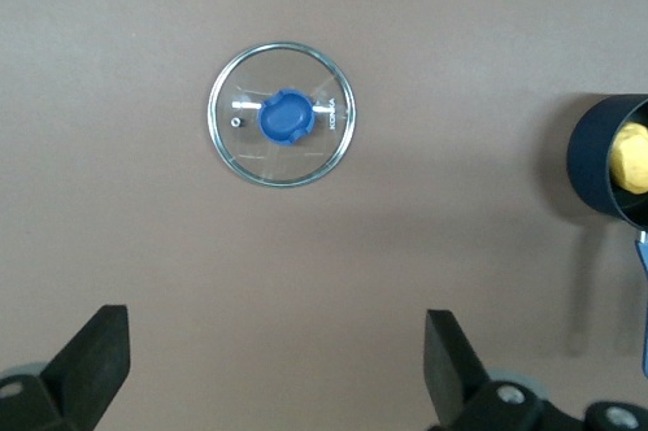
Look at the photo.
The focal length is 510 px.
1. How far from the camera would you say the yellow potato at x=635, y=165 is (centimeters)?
That's 61 cm.
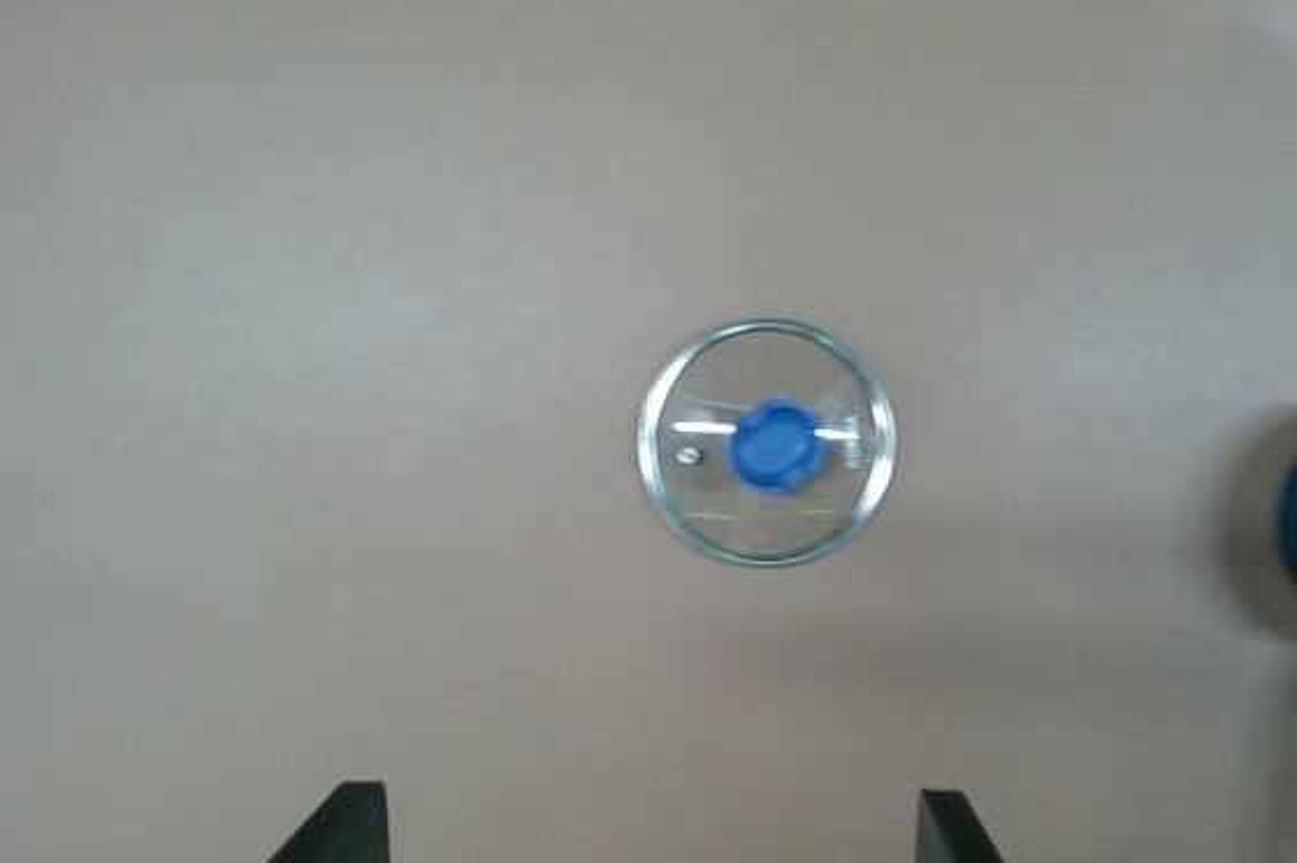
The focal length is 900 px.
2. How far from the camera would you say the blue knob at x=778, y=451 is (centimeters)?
That's 58 cm.
